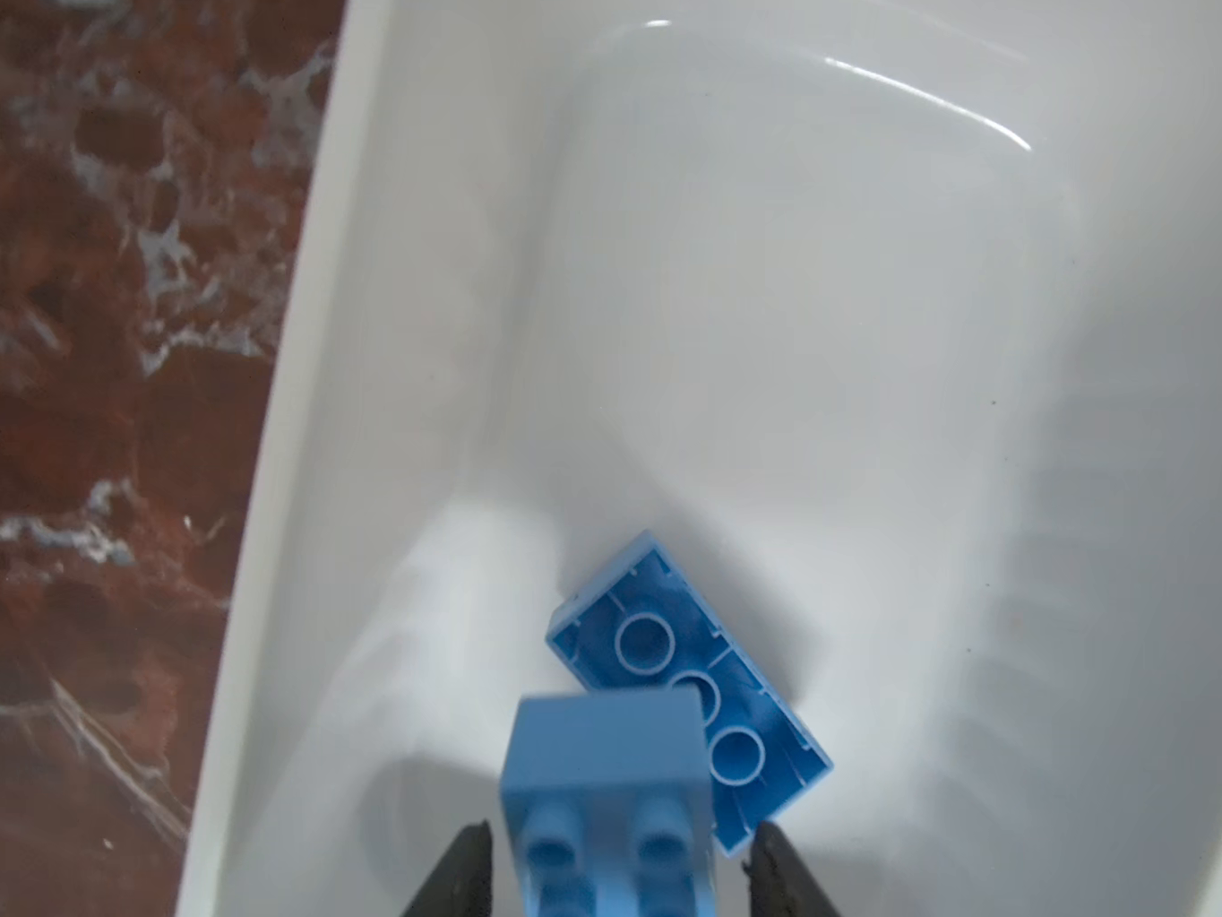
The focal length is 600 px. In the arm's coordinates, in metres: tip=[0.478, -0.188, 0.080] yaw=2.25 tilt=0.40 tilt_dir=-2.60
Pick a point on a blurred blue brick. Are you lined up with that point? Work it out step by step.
Blurred blue brick: at (599, 755)
Going straight down, the gripper lands at: (617, 856)
Gap right in the image ≈ -0.003 m
Gap up in the image ≈ 0.018 m
Image right, in the arm's axes = (cos(yaw), sin(yaw)) = (cos(2.25), sin(2.25)) = (-0.628, 0.778)
Image up, in the arm's axes = (-sin(yaw), cos(yaw)) = (-0.778, -0.628)
Move = gap right · image right + gap up · image up = -0.003 · (-0.628, 0.778) + 0.018 · (-0.778, -0.628) = (-0.012, -0.014) m
Target = tip + move = (0.478, -0.188) + (-0.012, -0.014) = (0.466, -0.202) m
Distance to move = √((-0.012)² + (-0.014)²) = 0.018 m
Lined up (within 0.02 m)? 0.018 < 0.02, so yes
